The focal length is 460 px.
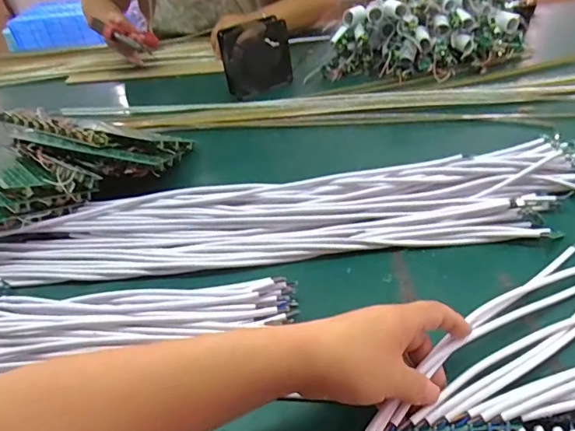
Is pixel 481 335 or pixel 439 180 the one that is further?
pixel 439 180

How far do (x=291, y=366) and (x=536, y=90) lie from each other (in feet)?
2.251

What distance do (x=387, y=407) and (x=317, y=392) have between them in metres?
0.073

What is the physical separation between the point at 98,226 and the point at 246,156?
0.807 feet

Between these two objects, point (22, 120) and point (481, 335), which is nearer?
point (481, 335)

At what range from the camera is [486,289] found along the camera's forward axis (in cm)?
43.8

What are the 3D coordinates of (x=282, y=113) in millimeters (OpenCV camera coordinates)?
(-9, -174, 783)

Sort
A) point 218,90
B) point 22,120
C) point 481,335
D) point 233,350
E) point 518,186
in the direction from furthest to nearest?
point 218,90
point 22,120
point 518,186
point 481,335
point 233,350

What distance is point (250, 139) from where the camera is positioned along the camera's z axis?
0.736 metres

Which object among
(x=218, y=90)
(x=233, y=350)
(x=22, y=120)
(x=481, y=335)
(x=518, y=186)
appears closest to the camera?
(x=233, y=350)

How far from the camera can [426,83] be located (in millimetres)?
819

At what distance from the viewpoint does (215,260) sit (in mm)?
524

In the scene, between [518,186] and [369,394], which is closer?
[369,394]

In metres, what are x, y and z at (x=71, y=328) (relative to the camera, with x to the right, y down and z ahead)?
(-0.199, 0.105, 0.429)

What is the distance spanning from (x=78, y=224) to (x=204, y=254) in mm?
179

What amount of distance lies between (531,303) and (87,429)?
1.185ft

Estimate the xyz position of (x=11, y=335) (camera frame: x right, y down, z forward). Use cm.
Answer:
(-25.7, 11.2, 43.3)

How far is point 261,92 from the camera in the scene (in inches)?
35.17

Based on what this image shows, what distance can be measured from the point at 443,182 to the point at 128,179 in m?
0.424

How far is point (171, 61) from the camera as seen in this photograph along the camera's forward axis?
1.098 meters

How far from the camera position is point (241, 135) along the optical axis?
74.3cm

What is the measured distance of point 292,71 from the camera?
3.025 ft

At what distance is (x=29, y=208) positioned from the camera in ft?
1.890
